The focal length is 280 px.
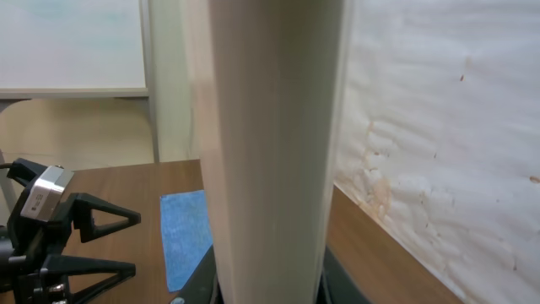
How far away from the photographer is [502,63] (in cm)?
42.6

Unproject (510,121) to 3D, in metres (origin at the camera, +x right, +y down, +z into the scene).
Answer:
(0.372, -0.050, 0.421)

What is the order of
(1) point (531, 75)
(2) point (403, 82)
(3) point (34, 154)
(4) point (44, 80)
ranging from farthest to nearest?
(3) point (34, 154), (4) point (44, 80), (2) point (403, 82), (1) point (531, 75)

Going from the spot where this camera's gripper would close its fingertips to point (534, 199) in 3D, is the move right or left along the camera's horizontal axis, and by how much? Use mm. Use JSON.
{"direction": "right", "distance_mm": 388}

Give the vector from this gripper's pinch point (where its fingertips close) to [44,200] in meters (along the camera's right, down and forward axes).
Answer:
(-0.219, 0.015, 0.169)

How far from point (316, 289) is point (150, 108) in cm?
145.8

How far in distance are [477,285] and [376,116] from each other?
1.267ft

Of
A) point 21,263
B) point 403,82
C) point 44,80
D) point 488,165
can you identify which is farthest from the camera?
point 44,80

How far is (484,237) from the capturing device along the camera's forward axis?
46.1 centimetres

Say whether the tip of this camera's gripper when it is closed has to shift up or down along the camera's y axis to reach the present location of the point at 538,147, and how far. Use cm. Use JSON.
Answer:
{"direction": "up", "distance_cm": 4.0}

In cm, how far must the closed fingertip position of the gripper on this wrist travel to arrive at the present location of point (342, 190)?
74.5

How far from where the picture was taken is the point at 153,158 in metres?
1.495

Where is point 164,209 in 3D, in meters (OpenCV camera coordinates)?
(-0.251, 0.134, 0.672)

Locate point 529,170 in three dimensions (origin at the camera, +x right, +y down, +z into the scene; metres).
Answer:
(0.384, 0.024, 0.403)

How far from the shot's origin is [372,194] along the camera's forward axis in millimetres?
698

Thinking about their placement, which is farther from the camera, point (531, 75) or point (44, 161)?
point (44, 161)

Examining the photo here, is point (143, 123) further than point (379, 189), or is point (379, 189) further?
point (143, 123)

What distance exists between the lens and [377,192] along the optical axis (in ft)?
2.240

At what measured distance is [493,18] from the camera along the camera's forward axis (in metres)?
0.435

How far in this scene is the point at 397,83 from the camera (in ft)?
1.995

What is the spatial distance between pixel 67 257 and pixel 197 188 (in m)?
0.500

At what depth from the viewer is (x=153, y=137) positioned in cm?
143.7

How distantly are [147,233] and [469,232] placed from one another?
2.057ft

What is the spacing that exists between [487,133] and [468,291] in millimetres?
282

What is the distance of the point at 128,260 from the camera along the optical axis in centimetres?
52.5

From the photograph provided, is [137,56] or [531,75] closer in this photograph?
[531,75]

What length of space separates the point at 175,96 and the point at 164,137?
22.6 cm
